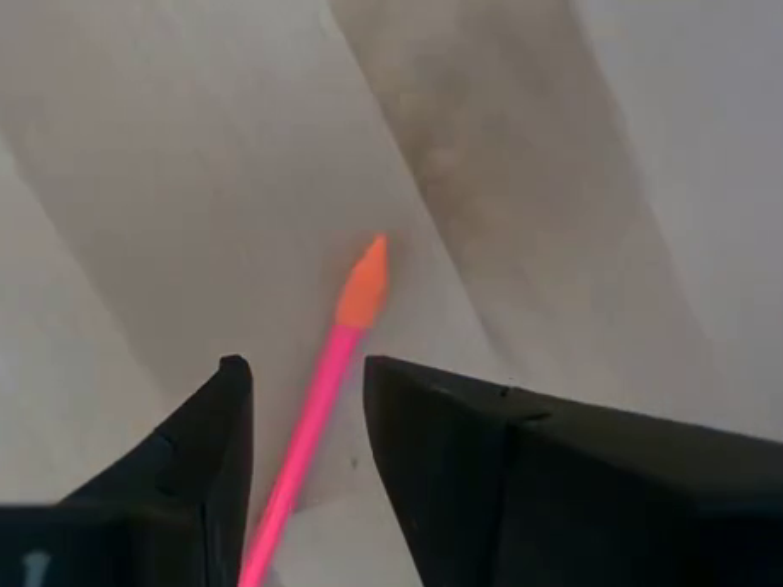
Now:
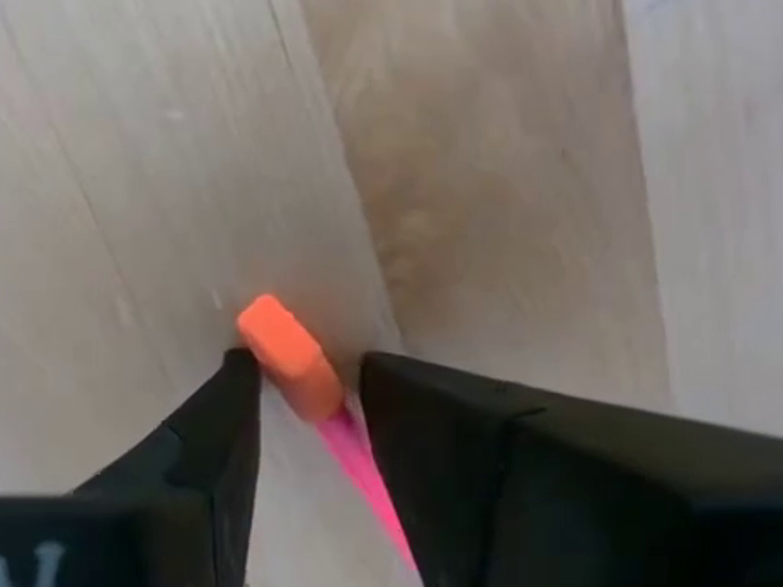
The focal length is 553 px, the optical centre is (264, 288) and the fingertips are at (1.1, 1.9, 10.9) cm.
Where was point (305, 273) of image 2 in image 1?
[377, 215]
